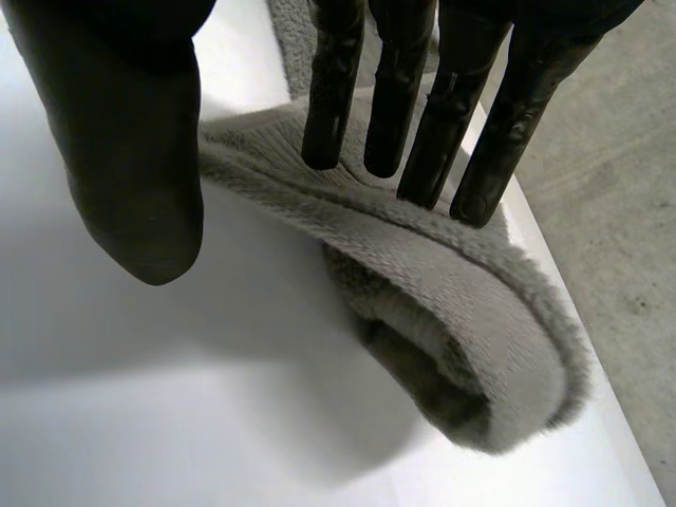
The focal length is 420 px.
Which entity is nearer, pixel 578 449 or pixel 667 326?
pixel 578 449

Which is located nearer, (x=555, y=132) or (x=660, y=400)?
(x=660, y=400)

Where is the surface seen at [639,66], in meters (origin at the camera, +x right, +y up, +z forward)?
(0.432, 0.261, 0.584)

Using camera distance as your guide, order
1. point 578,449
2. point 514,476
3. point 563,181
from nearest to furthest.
point 514,476 → point 578,449 → point 563,181

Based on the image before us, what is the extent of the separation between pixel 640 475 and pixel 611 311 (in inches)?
7.95

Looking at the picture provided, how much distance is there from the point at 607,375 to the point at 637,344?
0.056m

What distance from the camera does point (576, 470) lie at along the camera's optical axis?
1.267 feet

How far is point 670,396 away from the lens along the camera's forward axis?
521mm

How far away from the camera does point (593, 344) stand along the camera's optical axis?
57.9cm

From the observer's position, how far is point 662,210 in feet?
1.797

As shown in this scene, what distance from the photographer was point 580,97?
62.9 centimetres

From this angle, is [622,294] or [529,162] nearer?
[622,294]

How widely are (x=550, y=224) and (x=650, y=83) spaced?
22.8 centimetres

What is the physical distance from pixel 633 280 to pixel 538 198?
6.92 inches

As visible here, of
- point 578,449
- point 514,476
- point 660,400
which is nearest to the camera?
point 514,476

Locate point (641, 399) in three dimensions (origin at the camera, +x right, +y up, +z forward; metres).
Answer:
(0.401, -0.196, 0.538)

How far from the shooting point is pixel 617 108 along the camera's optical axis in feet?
1.952

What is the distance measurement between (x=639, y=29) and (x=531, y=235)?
32.8cm

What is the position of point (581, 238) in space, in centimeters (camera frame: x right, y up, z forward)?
(36.2, 1.7, 60.6)

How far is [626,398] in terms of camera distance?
0.547 meters

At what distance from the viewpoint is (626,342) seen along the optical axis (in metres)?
0.555

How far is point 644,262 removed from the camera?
554 millimetres

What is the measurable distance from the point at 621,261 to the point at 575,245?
62 millimetres
